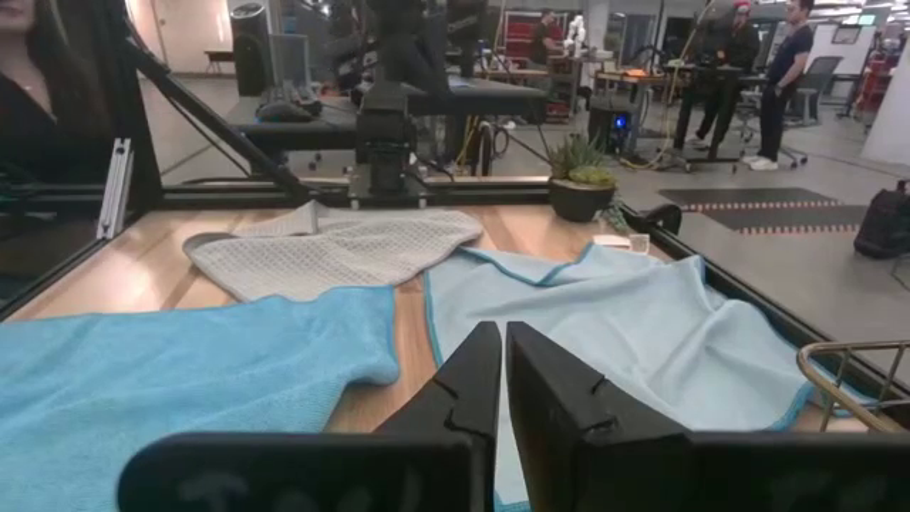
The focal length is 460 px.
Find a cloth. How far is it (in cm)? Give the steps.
Location: (371, 248)
Edge pixels: (200, 270), (475, 221)
Apparent size = √((475 − 200)² + (270 − 221)²) = 279 px
Physical size ≈ 34.5 cm
Depth = focal length × physical size / apparent size = 460 × 34.5 / 279 = 56.9 cm
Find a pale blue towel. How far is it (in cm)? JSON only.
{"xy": [687, 347], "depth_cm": 41.1}
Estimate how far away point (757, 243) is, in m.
2.975
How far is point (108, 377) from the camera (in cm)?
35.1
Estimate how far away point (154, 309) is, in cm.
44.5
